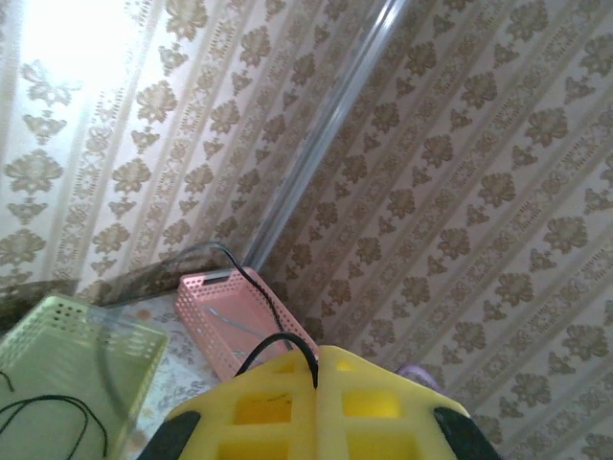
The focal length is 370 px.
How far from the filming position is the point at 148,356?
2.199 ft

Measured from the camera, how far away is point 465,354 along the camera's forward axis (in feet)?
2.529

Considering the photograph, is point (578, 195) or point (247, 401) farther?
point (578, 195)

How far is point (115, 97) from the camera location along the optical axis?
1.717ft

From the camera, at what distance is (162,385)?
67.0cm

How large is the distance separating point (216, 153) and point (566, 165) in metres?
0.640

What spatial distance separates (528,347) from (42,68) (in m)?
0.885

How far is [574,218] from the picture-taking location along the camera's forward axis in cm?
64.8

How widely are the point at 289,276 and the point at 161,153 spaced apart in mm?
501

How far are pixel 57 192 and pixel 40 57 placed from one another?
0.646 ft

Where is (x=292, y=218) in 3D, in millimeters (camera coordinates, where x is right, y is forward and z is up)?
(-46, 1001, 31)

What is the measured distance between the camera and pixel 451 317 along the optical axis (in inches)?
30.79

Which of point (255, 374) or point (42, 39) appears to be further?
point (42, 39)

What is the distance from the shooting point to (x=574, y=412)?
2.197 feet

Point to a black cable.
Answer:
(275, 336)

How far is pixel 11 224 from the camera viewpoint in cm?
53.3

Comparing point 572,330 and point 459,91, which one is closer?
point 572,330

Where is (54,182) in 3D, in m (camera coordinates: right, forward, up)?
(-0.372, 0.538, 0.070)
